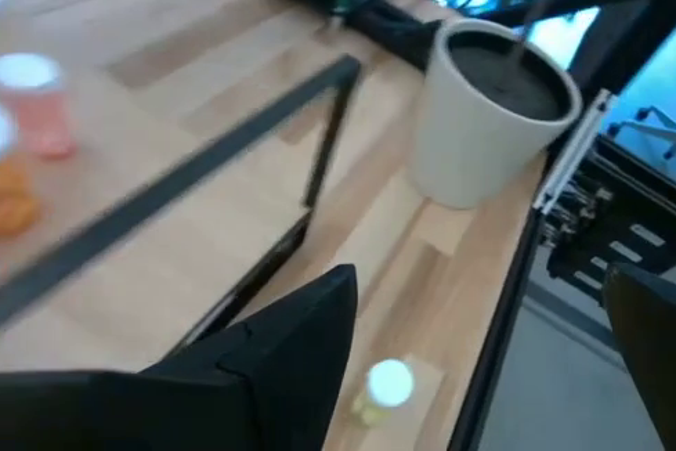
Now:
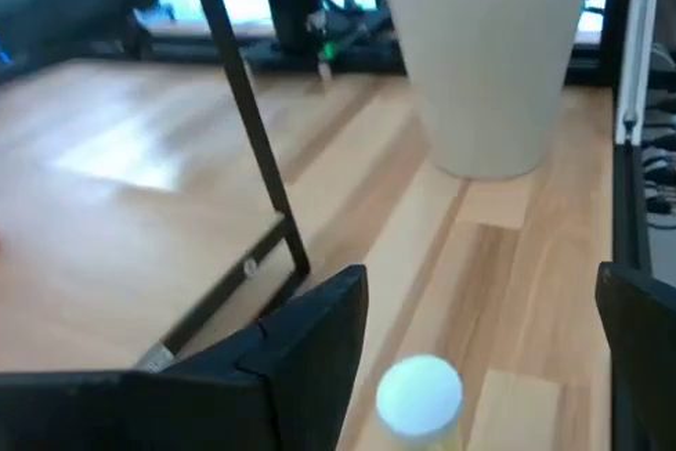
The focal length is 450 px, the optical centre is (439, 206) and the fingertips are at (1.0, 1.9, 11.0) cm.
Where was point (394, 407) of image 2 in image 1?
[381, 386]
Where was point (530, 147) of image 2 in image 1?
[476, 191]
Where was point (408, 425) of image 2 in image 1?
[387, 399]
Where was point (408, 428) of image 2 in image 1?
[387, 401]
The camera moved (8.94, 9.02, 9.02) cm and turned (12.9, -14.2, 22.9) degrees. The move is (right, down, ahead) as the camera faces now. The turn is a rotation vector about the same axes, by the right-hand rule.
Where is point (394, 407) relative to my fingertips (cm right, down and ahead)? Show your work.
In image 1: (381, 386)
Lens distortion: small
With the camera's turn undone = (381, 386) rotated by (-12.9, 14.2, -22.9) degrees = (599, 507)
Shift in x = 599 - 394 = 205 px
Pixels from centre = 599 - 439 = 160 px
Depth = (focal length × move right - pixels from centre × move ahead) / shift = (450 × 8.94 - 160 × 9.02) / 205 = (4023 - 1443.2) / 205 = 2579.8 / 205 = 12.6 cm
Right of the camera = (x - centre x) × depth / focal length = (394 - 439) × 12.6 / 450 = -1.3 cm
Down from the camera = (y - centre y) × depth / focal length = (407 - 206) × 12.6 / 450 = 5.6 cm
Offset = (right, down, depth) - fingertips = (-1.3, 5.6, 12.6) - (1.0, 1.9, 11.0) = (-2.3, 3.7, 1.6) cm
Between the fingers? no
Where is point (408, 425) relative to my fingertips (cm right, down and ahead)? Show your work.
In image 1: (387, 399)
Lens distortion: small
With the camera's turn undone = (387, 399) rotated by (-12.9, 14.2, -22.9) degrees = (613, 521)
Shift in x = 613 - 408 = 205 px
Pixels from centre = 613 - 439 = 174 px
Depth = (focal length × move right - pixels from centre × move ahead) / shift = (450 × 8.94 - 174 × 9.02) / 205 = (4023 - 1569.48) / 205 = 2453.52 / 205 = 12.0 cm
Right of the camera = (x - centre x) × depth / focal length = (408 - 439) × 12.0 / 450 = -0.8 cm
Down from the camera = (y - centre y) × depth / focal length = (425 - 206) × 12.0 / 450 = 5.8 cm
Offset = (right, down, depth) - fingertips = (-0.8, 5.8, 12.0) - (1.0, 1.9, 11.0) = (-1.8, 3.9, 1.0) cm
Between the fingers? no
